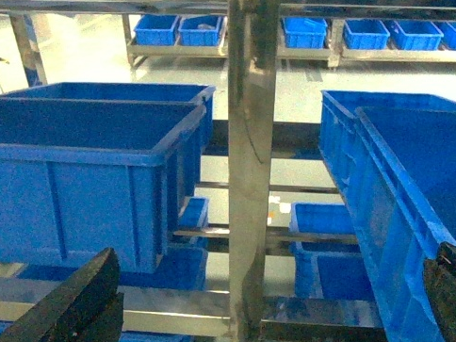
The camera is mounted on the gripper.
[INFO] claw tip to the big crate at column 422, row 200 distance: 0.320m.
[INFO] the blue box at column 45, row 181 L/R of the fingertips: Left.
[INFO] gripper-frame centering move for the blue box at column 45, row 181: 0.240m to the left, then 0.171m down.
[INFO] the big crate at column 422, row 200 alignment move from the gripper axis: 0.167m to the right, then 0.147m down.
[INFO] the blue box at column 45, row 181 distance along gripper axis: 0.304m.
